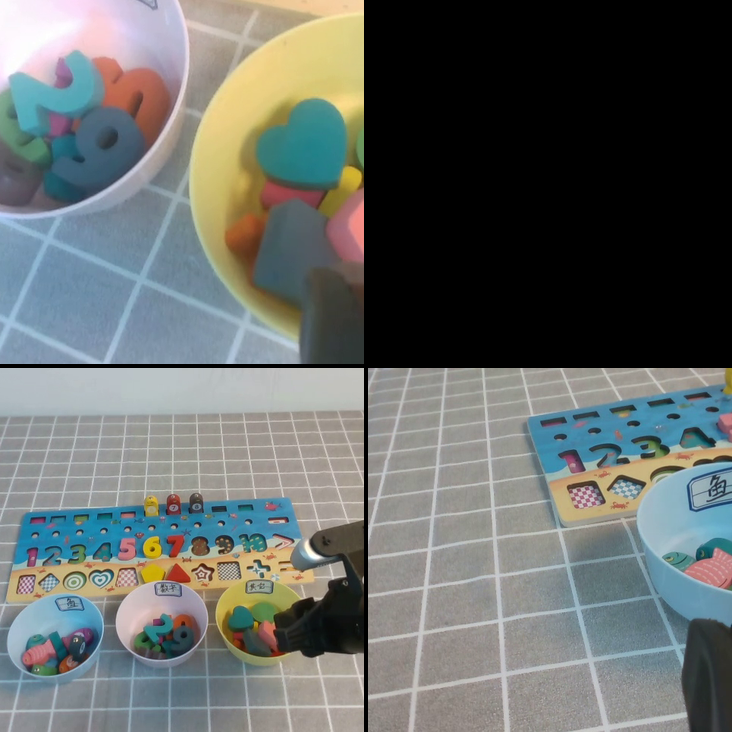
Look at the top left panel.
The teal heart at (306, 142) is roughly 3.3 cm across.
